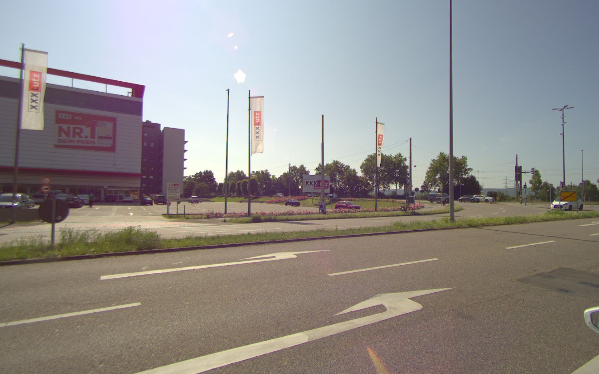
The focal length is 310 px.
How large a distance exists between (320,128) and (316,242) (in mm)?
24046

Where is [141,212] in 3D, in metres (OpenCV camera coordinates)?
(-15.85, 2.22, 30.40)

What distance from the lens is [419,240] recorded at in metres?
9.29

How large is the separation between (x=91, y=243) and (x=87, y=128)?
257ft

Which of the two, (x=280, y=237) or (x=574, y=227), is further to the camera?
(x=574, y=227)

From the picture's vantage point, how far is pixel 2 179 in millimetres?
63306

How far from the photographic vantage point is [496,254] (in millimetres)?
7458

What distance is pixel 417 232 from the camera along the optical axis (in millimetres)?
10964

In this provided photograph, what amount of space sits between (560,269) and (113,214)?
29979mm

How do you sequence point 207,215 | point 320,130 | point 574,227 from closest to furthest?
point 574,227 < point 207,215 < point 320,130

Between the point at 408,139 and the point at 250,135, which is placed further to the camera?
the point at 408,139

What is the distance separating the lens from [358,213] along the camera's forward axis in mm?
28013

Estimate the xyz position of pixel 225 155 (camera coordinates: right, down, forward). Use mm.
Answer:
(-8468, -3599, 33964)

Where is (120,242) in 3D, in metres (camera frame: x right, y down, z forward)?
(-4.40, 1.23, 7.46)

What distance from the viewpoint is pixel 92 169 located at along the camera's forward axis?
218 feet

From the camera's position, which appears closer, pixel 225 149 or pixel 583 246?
pixel 583 246

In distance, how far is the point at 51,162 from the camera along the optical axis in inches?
2649

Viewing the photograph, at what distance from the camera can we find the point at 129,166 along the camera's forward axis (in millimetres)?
74886

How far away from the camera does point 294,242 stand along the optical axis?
28.7 ft

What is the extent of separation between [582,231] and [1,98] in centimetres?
9136

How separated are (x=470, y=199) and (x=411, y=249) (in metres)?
60.4

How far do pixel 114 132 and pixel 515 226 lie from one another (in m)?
82.1

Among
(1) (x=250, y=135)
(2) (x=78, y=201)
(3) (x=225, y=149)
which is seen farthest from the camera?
(2) (x=78, y=201)
